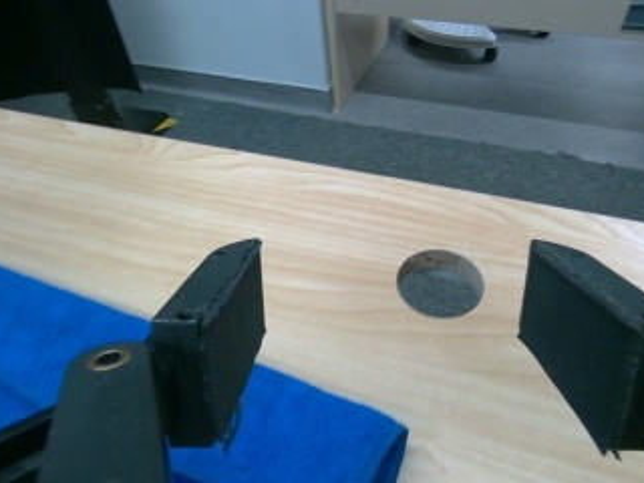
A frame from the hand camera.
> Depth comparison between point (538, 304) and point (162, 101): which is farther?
That's point (162, 101).
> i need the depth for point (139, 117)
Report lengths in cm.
Close to 159.4 cm.
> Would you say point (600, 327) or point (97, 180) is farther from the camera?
Point (97, 180), by depth.
